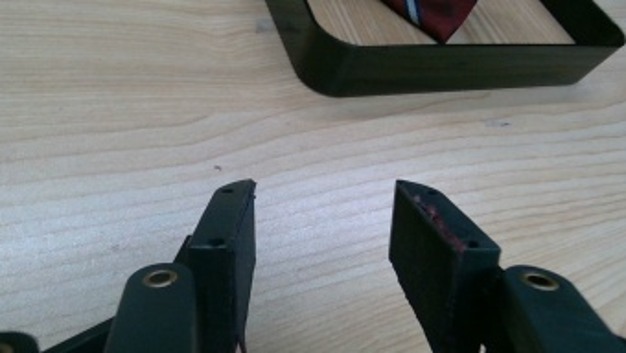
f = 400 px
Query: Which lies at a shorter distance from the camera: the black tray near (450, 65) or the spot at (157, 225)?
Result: spot at (157, 225)
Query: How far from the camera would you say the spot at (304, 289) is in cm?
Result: 13.6
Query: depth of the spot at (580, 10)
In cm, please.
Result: 26.5
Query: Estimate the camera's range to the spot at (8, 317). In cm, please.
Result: 10.4
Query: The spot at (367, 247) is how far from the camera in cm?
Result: 15.2
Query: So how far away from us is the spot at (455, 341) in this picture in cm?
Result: 7.7
